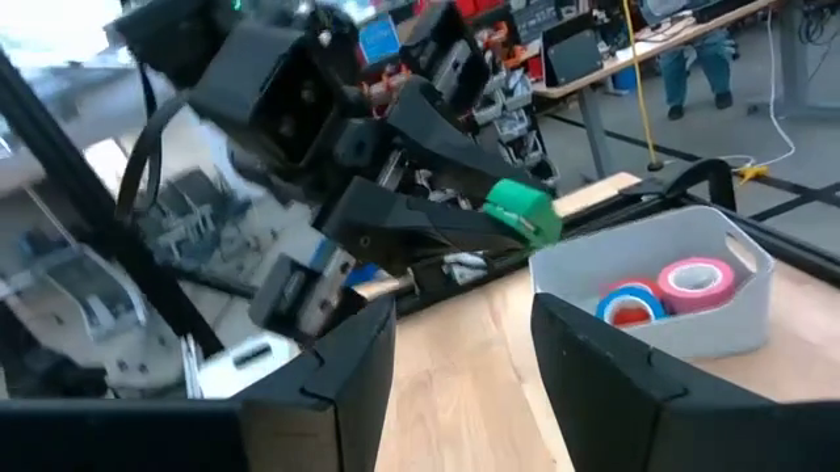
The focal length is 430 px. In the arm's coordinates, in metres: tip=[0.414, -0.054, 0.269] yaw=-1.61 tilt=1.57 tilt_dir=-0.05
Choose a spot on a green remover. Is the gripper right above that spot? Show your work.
Green remover: pixel (525, 210)
Spot straight below the gripper: below the image
Offset right in the image ≈ 0.029 m
Offset up in the image ≈ 0.051 m
Image right, in the arm's axes = (cos(yaw), sin(yaw)) = (cos(-1.61), sin(-1.61)) = (-0.039, -0.999)
Image up, in the arm's axes = (-sin(yaw), cos(yaw)) = (0.999, -0.039)
Move = offset right · image right + offset up · image up = 0.029 · (-0.039, -0.999) + 0.051 · (0.999, -0.039) = (0.050, -0.031) m
Goal = tip + move = (0.414, -0.054) + (0.050, -0.031) = (0.464, -0.085) m
Length of the move = √(0.050² + (-0.031)²) = 0.059 m
Lined up (within 0.02 m)? 0.059 ≥ 0.02, so no
